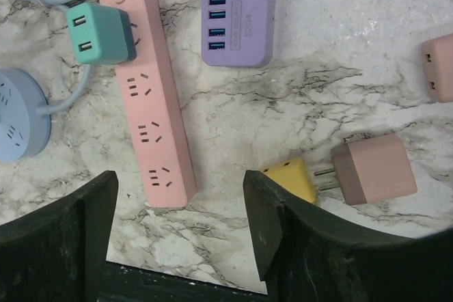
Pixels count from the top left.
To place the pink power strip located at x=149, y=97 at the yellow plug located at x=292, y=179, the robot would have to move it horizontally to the right in the image.
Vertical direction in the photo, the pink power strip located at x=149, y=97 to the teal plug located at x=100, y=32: up.
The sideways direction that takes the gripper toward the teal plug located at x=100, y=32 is left.
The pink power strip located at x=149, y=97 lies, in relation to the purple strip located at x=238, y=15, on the left side of it in the image.
